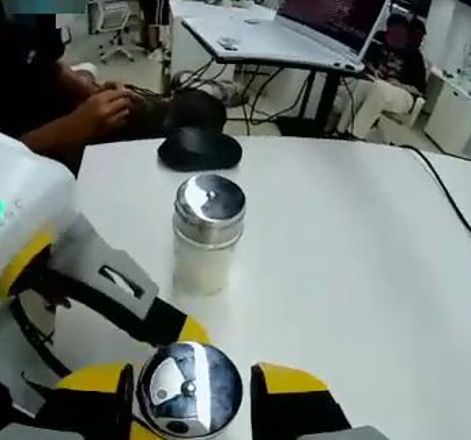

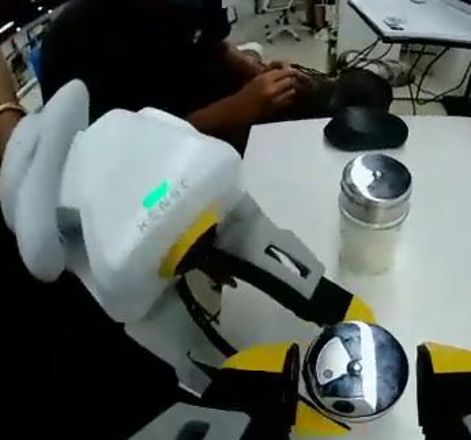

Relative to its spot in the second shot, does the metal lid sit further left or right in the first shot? left
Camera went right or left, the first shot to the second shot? left
